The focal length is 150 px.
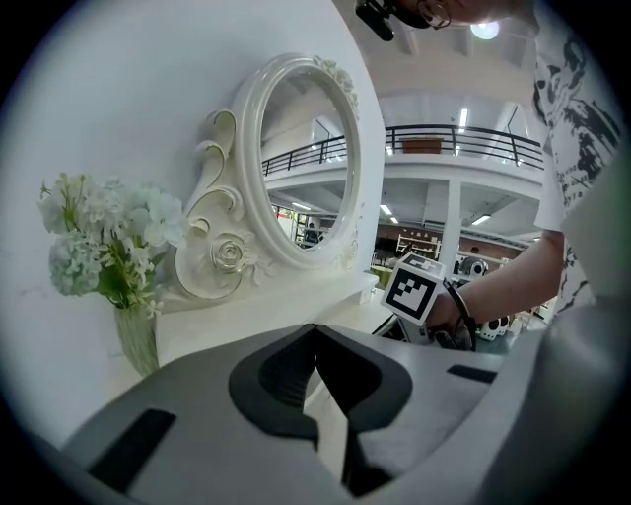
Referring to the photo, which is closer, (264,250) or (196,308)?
(196,308)

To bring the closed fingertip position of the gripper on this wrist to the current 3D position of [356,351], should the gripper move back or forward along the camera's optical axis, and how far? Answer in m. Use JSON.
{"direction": "back", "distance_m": 0.043}

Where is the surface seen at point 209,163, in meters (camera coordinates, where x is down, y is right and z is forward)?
(-0.137, -0.161, 0.180)

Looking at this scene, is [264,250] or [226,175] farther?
[264,250]

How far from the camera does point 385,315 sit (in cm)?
47.9

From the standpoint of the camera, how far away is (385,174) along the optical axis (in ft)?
8.857

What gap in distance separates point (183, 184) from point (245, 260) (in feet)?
0.556

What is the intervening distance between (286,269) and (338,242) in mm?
248

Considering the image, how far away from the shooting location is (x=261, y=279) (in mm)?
303

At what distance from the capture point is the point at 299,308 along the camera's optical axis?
0.931 feet

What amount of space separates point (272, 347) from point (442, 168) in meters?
3.428

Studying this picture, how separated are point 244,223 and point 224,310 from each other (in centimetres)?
15.6

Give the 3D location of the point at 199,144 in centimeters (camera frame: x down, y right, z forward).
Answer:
(-16.5, -17.4, 16.3)

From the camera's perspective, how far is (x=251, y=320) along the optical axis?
219 mm

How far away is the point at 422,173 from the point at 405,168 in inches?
13.37

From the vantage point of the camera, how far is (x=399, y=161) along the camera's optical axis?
94.76 inches

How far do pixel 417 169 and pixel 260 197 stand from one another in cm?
324.5

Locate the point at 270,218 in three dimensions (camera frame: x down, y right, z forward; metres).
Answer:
(-0.066, -0.084, 0.276)

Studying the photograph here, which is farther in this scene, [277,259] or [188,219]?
[277,259]

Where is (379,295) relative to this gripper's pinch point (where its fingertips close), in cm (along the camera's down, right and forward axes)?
(15.4, 30.4, 56.5)

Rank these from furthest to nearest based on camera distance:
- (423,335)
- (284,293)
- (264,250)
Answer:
(284,293) > (264,250) > (423,335)

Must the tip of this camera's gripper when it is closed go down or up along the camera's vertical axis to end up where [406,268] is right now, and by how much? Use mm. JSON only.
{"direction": "up", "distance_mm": 33}

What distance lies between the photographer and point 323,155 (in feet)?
11.685

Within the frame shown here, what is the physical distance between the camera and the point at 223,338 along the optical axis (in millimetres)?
163

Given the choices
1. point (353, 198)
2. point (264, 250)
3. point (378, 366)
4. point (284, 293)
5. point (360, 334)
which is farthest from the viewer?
point (353, 198)

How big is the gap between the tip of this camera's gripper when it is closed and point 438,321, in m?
0.156

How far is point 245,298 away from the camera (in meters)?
0.276
